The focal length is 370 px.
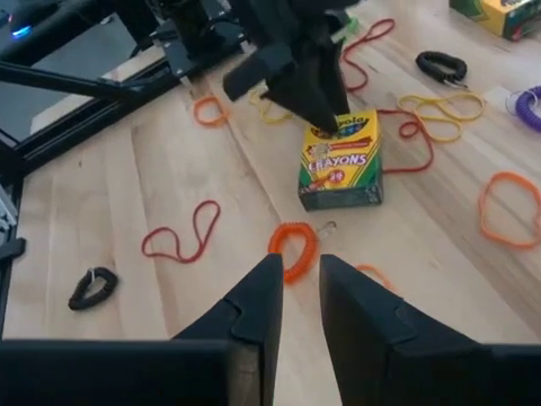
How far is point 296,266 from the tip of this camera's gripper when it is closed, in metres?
0.212

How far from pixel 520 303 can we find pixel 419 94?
233 mm

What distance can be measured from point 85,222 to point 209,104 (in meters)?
0.229

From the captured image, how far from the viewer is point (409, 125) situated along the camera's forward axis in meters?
0.367

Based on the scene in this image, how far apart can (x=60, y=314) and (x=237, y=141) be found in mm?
275

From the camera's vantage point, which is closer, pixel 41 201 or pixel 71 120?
pixel 41 201

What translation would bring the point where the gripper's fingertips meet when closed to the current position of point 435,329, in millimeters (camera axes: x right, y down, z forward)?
(17, 3, -47)

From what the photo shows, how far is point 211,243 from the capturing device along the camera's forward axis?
0.370m

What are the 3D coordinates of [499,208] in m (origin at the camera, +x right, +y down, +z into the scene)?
(0.182, 0.004, 0.287)

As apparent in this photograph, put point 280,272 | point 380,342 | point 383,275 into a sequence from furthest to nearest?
point 383,275
point 280,272
point 380,342

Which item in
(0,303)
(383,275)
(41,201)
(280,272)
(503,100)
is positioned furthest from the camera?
(41,201)

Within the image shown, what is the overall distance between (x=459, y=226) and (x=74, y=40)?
962 mm

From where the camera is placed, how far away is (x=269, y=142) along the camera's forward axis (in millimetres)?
426

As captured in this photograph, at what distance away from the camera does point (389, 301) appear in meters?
0.073

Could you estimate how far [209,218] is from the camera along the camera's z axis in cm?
39.1

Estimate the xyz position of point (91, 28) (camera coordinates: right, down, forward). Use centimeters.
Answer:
(-44.3, -43.1, 90.0)

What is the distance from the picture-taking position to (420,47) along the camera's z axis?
1.405ft

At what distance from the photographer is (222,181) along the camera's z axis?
0.417 meters

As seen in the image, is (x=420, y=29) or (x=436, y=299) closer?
(x=436, y=299)

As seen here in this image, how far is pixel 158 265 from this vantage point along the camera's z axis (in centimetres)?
37.9

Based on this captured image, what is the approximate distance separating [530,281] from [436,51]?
28.2 cm

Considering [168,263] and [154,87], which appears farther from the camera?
[154,87]

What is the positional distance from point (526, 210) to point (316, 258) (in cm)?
16.9

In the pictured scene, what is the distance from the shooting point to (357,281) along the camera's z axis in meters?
0.084

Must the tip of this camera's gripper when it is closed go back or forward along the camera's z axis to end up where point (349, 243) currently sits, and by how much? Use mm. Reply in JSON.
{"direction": "forward", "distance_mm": 207}

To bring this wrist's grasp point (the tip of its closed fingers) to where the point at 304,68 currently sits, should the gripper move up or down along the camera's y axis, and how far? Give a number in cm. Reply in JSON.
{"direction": "up", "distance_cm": 13.4}

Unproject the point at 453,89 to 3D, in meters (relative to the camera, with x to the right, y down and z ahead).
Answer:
(0.189, -0.117, 0.374)
